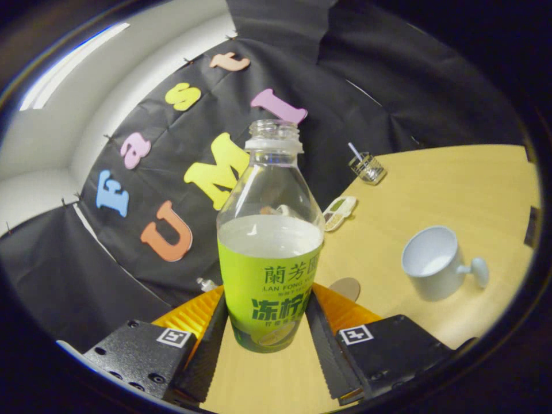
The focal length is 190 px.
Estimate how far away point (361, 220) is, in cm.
47.3
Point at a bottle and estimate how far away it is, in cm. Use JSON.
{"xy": [269, 217], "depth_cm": 8.6}
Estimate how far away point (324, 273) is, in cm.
40.7
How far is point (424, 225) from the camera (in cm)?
24.2
